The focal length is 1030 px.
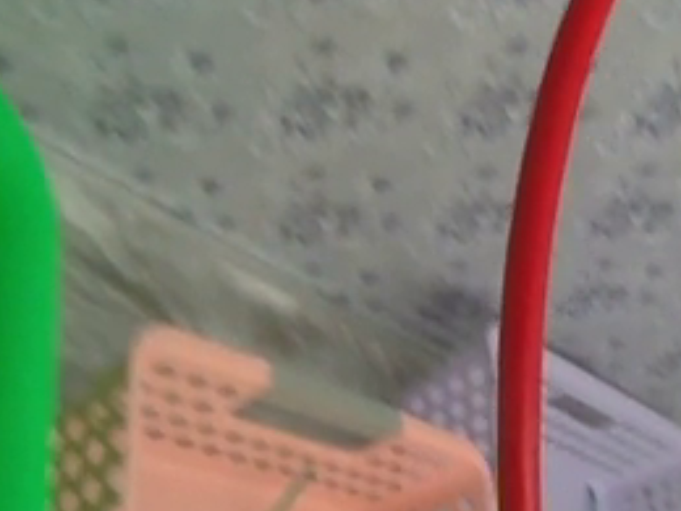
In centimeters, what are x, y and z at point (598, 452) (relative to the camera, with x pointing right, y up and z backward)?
(18.1, -13.8, -70.1)

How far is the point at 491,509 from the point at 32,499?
0.25 meters

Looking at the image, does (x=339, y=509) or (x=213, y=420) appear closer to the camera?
(x=213, y=420)

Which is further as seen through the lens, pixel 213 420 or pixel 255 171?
pixel 255 171

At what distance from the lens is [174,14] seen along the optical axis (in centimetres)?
46.8

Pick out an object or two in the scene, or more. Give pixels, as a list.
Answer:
- red cable (543,284)

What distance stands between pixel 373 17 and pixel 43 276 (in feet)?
0.63

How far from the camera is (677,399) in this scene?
2.486 feet

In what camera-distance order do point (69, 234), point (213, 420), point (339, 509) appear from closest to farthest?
point (213, 420), point (69, 234), point (339, 509)

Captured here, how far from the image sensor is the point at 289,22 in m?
0.47

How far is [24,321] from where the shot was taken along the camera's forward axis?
0.34 m

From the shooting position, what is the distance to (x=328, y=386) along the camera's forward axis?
0.45m

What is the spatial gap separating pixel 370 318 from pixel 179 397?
235mm

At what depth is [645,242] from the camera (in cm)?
59.3

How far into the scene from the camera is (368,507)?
21.06 inches

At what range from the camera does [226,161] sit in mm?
542

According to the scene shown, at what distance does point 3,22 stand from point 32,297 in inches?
6.85

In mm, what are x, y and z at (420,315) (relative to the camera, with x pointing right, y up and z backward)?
(52, -39, -660)
